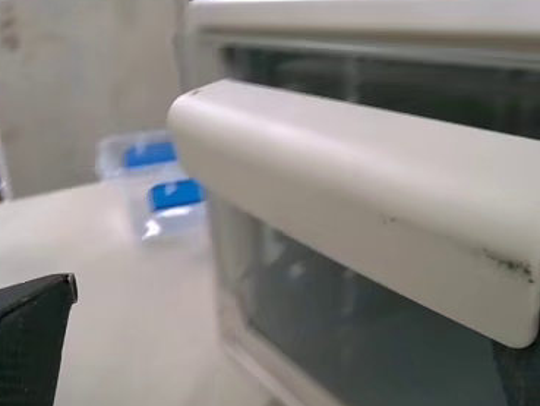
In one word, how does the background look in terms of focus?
Blurry
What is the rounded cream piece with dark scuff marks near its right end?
It looks like a wide bar handle on the front of a see-through drawer or cabinet.
Checking: how far is the wide cream bar handle at (407,200) from my camera right now in inches?
Roughly 3.8 in.
What's the spatial distance between the wide cream bar handle at (407,200) and pixel (436,128) in inches?
Roughly 1.1 in.
Estimate the distance that separates pixel (507,258) and pixel (529,34). Report lengths in inches.
Roughly 2.5 in.
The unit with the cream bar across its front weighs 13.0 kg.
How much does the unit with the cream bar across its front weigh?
13.0 kg
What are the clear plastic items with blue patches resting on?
A pale, light-coloured surface
